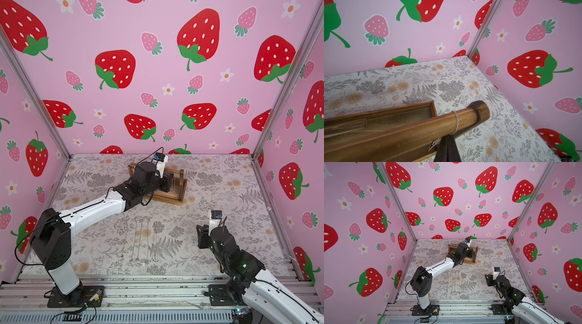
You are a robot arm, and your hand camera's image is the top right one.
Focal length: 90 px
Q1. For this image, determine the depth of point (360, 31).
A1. roughly 28.3cm

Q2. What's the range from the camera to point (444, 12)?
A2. roughly 37.8cm

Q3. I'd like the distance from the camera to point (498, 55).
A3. roughly 54.0cm

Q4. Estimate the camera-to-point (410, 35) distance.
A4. roughly 37.1cm

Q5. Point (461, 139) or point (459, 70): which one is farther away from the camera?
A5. point (459, 70)

